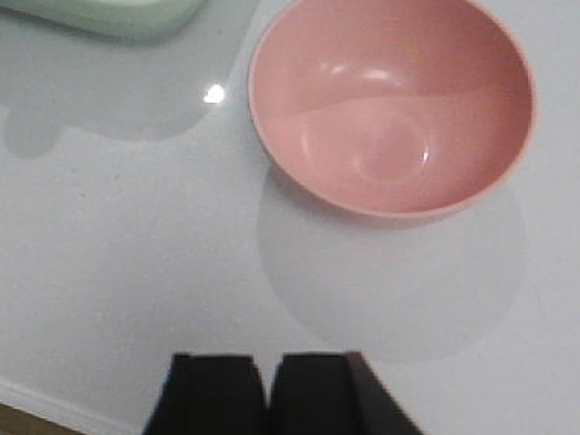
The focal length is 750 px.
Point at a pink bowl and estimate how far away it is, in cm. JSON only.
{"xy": [392, 91], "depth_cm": 40.2}
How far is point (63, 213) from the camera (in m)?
0.388
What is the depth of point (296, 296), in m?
0.372
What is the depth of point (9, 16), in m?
0.436
